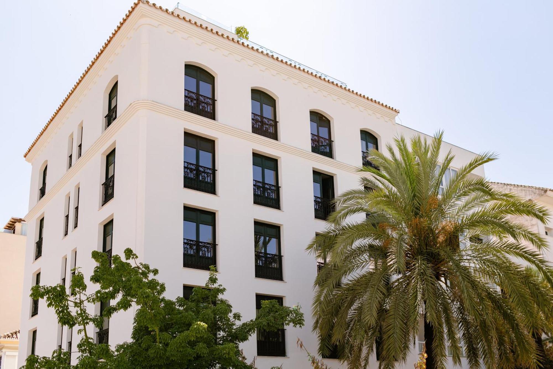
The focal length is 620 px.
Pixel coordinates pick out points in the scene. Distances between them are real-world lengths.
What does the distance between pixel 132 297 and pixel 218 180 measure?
811 centimetres

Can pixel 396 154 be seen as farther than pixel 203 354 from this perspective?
Yes

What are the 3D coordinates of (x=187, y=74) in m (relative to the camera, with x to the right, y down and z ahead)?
(-3.24, -3.97, 22.62)

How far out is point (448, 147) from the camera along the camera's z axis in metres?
33.5

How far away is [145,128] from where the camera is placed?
20.5 metres

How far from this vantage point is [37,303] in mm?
26094

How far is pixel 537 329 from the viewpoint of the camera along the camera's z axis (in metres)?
18.2

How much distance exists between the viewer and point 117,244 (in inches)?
799

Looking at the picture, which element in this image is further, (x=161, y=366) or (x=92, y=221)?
(x=92, y=221)

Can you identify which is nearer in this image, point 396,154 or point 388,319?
point 388,319

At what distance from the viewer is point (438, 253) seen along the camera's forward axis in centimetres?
1844

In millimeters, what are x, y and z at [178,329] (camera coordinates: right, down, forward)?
(-2406, 3550, 15320)

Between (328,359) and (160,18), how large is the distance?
13.7m

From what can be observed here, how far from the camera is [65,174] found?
84.8 feet

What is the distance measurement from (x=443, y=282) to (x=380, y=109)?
11.9 metres

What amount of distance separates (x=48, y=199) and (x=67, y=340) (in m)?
7.51

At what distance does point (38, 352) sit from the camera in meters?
24.5

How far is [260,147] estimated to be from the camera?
927 inches

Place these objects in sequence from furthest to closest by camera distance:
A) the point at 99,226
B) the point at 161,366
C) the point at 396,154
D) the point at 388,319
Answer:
the point at 396,154 → the point at 99,226 → the point at 388,319 → the point at 161,366

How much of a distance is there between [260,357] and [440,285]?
651 centimetres

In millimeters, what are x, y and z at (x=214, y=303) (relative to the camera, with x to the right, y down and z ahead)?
(-1873, 3579, 18828)

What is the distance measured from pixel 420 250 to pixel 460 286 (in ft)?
5.56

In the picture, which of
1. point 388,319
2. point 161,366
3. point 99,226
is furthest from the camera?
point 99,226
